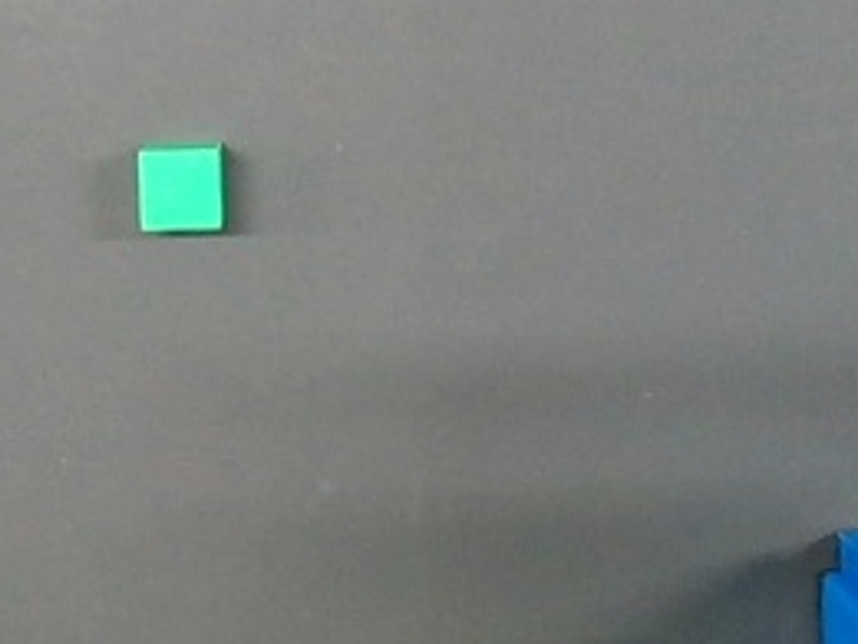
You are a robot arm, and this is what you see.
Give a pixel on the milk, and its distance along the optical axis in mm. No milk in view, so I can't say.
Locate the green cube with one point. (183, 193)
